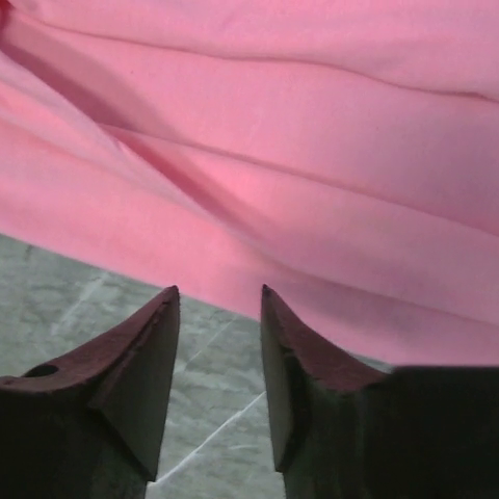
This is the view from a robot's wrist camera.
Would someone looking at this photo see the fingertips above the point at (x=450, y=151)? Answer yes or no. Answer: No.
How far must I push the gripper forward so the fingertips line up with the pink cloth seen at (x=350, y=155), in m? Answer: I'd say 0.057 meters.
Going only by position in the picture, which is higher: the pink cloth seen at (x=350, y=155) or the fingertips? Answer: In the picture, the pink cloth seen at (x=350, y=155) appears higher than the fingertips.
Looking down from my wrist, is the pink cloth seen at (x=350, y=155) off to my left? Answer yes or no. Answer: No.
